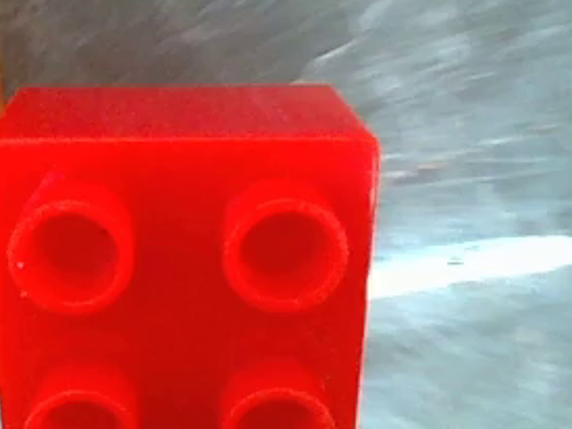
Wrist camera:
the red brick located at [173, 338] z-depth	6.8 centimeters
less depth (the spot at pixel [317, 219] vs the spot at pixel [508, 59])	The spot at pixel [317, 219]
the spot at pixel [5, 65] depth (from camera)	10.0 centimeters
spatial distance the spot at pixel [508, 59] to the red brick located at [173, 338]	6.4 centimeters
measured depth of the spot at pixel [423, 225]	11.6 centimeters
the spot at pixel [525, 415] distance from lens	12.9 centimeters
